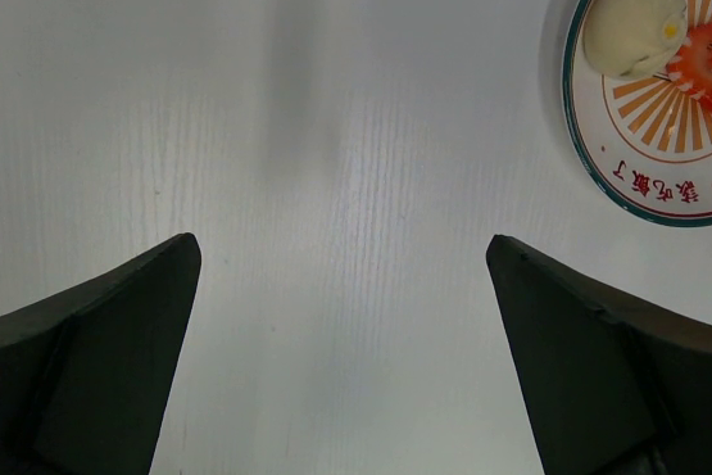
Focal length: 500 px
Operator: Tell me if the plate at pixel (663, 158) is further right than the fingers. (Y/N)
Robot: Y
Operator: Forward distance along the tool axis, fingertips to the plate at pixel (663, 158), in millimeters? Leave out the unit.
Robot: 144
